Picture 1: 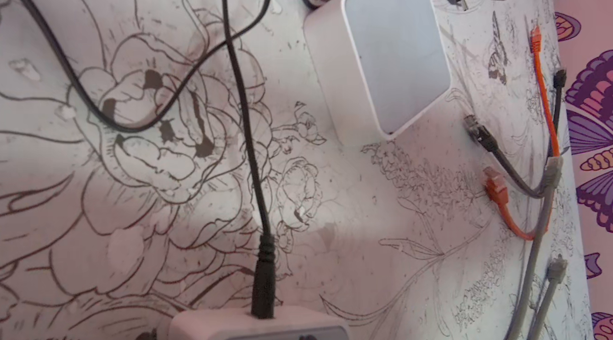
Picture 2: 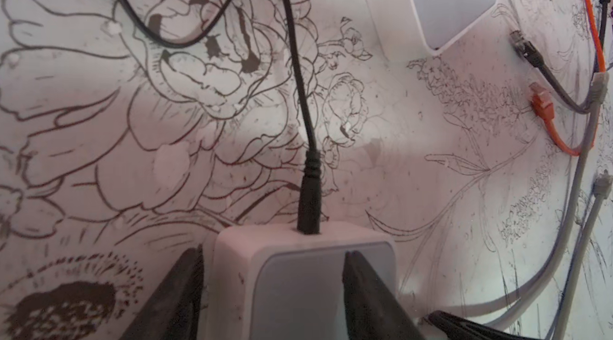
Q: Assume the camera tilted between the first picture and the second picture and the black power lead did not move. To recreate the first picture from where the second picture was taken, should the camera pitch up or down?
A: up
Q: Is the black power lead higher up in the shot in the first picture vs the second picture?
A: no
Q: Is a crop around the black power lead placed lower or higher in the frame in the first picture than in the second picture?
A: lower
